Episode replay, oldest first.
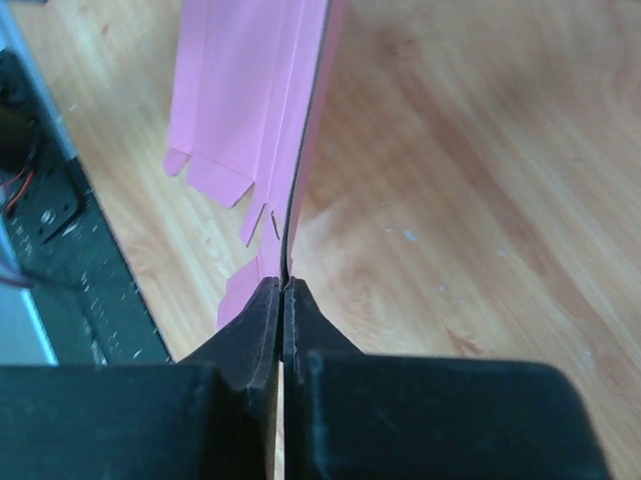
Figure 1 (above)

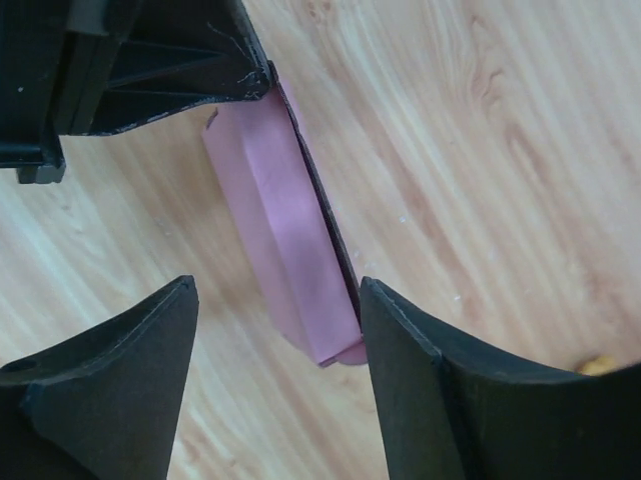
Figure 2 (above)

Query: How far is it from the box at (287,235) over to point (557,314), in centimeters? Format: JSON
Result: {"value_cm": 25.5}
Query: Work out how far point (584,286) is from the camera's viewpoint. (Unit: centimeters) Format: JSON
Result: {"value_cm": 34.6}
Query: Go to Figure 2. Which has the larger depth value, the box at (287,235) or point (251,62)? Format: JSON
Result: {"value": "box at (287,235)"}
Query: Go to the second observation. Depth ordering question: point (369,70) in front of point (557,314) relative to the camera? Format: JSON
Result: {"value": true}
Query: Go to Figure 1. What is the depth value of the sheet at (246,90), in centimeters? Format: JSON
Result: {"value_cm": 23.2}
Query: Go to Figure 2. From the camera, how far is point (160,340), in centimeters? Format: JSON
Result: {"value_cm": 9.9}
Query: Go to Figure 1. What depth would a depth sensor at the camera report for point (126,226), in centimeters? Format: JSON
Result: {"value_cm": 35.8}
